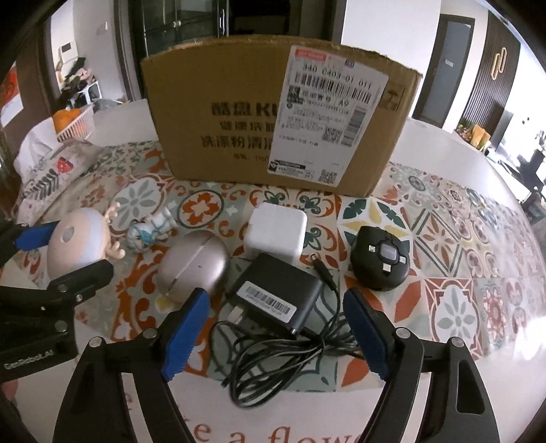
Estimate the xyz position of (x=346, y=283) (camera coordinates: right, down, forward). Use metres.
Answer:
(0.058, 0.041, 0.165)

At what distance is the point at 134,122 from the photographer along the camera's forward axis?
1.154ft

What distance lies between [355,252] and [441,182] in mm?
260

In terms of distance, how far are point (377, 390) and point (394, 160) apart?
313mm

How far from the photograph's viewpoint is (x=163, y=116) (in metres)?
0.154

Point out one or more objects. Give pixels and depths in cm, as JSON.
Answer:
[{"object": "cardboard box", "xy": [273, 112], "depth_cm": 15.1}, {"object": "patterned cloth", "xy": [443, 238], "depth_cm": 19.8}]

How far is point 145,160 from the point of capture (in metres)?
0.258

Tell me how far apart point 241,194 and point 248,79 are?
11.9 cm

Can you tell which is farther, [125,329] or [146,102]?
[146,102]

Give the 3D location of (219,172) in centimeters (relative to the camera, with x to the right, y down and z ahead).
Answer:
(-6.1, -6.6, 21.3)

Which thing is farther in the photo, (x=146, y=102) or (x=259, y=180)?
(x=146, y=102)

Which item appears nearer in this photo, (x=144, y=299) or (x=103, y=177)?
(x=144, y=299)

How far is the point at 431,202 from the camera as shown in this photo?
0.232 metres

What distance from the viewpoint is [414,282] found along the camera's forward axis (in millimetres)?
166

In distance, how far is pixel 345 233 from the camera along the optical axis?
0.195 meters

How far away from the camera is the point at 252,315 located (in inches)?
4.92

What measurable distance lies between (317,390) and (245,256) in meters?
0.122

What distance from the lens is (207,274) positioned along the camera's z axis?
13.9 centimetres
